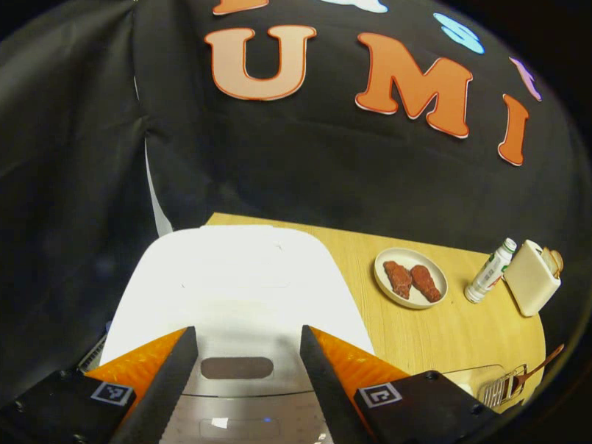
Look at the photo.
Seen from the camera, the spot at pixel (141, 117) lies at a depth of 654 millimetres.
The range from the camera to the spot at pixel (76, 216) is 461 millimetres.
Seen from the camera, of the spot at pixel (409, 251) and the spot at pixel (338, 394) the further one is the spot at pixel (409, 251).
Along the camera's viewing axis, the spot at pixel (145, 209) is 813 millimetres out.
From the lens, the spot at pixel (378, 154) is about 645 millimetres away.
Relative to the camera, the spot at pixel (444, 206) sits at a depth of 691 millimetres.
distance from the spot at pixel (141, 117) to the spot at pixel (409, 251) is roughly 1018 millimetres
